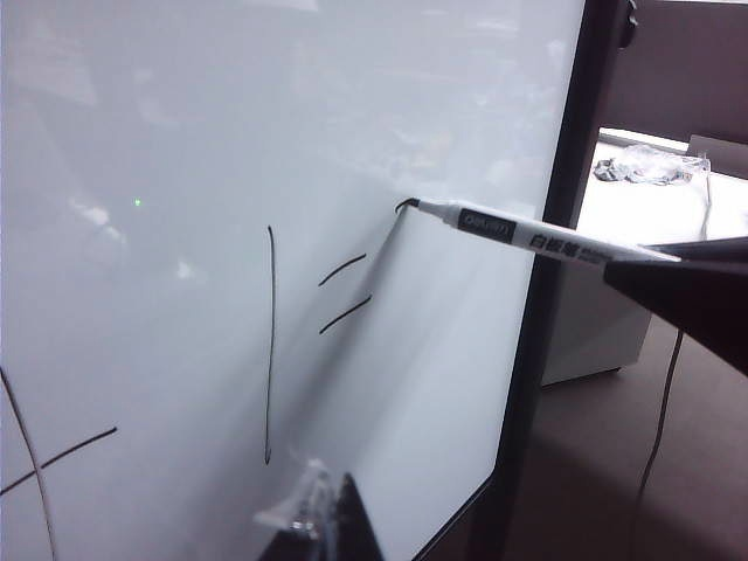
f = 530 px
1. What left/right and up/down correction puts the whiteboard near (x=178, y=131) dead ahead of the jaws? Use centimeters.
left 5.9; up 3.8
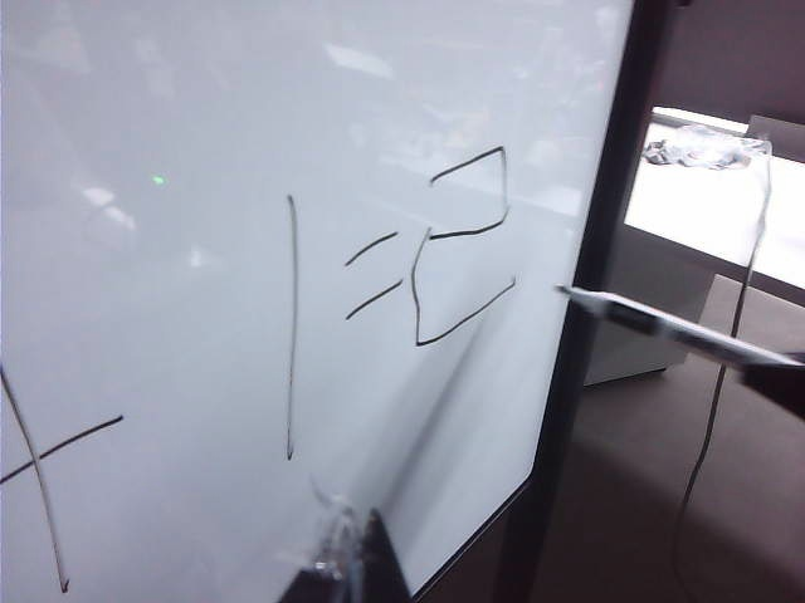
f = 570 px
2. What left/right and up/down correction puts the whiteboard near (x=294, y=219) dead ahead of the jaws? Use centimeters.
left 3.7; up 0.3
